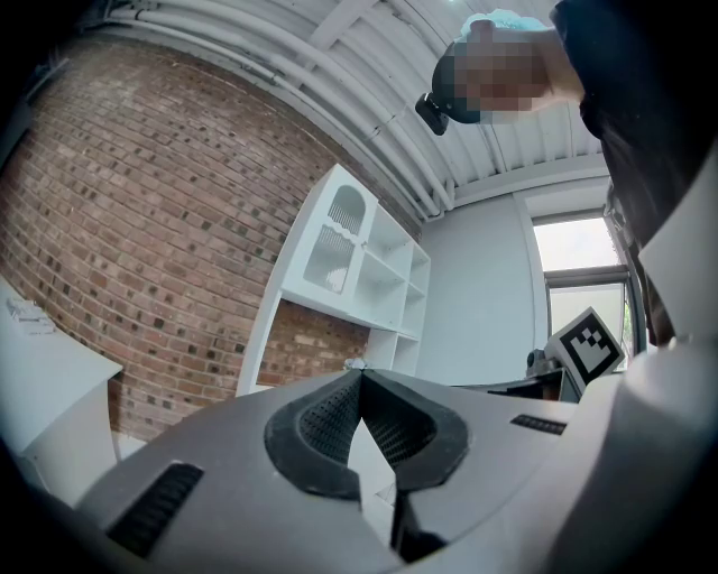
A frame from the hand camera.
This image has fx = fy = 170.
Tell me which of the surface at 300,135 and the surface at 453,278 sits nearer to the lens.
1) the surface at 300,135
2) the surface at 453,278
1)

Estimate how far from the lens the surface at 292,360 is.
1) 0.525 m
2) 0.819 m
2)

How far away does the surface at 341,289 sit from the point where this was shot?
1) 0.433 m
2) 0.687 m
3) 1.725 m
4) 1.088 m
2)

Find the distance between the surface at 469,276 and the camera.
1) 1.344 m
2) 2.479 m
1)

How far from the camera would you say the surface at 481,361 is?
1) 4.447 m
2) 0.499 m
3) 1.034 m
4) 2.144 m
3)

